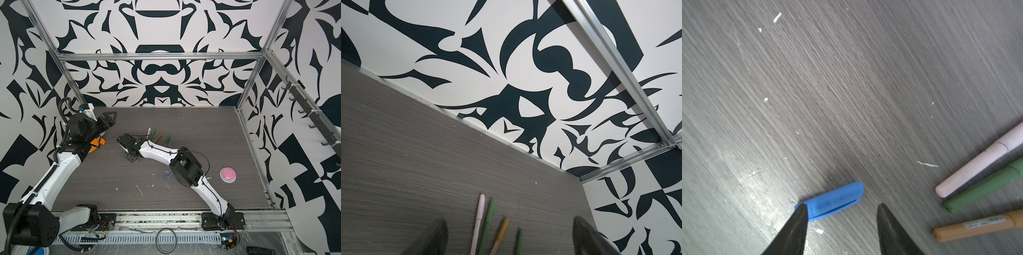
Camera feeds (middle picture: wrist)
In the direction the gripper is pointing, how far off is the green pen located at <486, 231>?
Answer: Approximately 18.2 centimetres
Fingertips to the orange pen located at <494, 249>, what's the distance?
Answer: Approximately 33.9 centimetres
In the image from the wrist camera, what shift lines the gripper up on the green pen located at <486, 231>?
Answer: 4.6 centimetres to the left and 27.1 centimetres down
